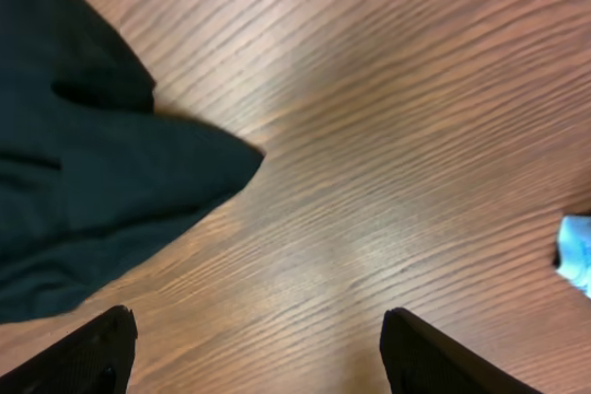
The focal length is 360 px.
gripper lateral delta to the dark fabric located at (65, 180): left by 17.0 cm
fingers to the dark fabric located at (65, 180) forward along the gripper's axis: 21.5 cm
